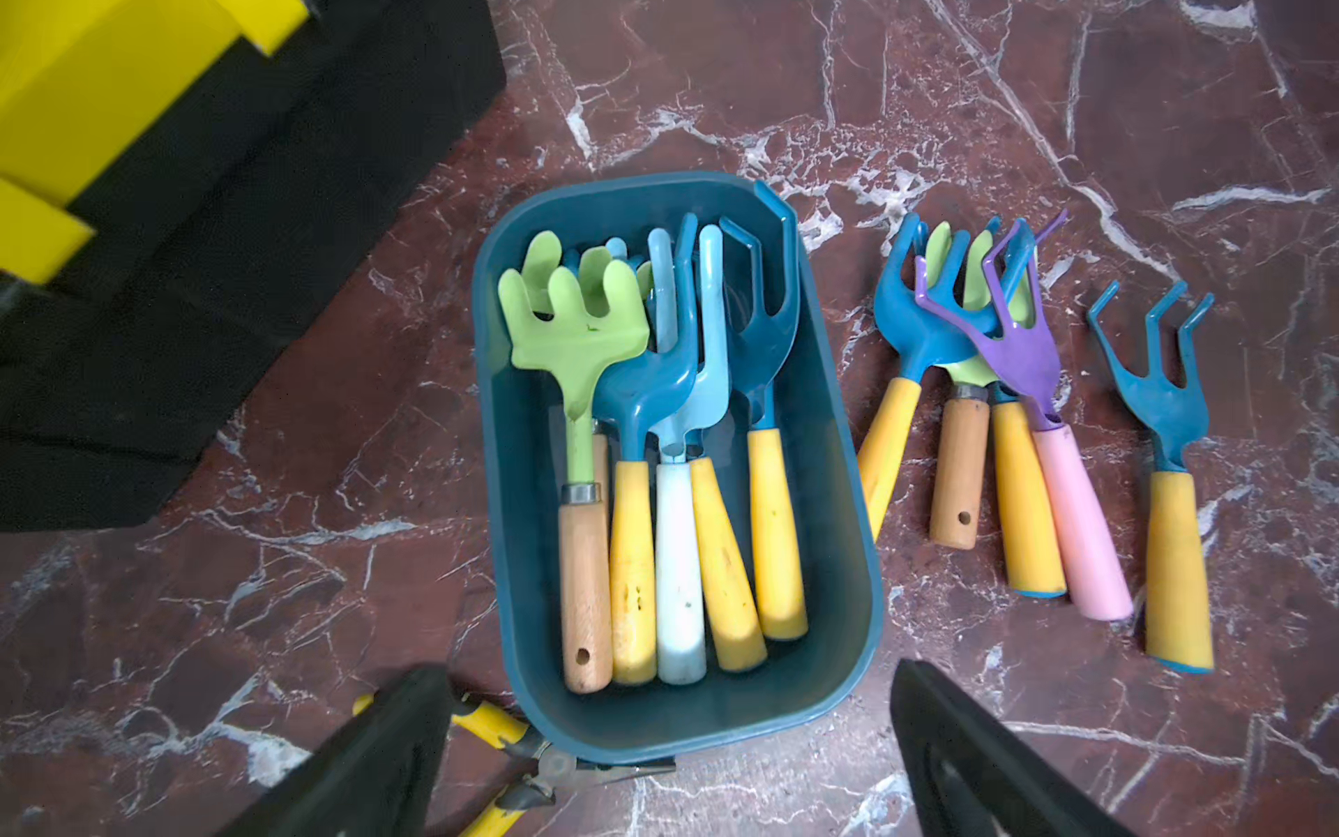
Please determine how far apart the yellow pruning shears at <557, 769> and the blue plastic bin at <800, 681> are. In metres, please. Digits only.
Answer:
0.129
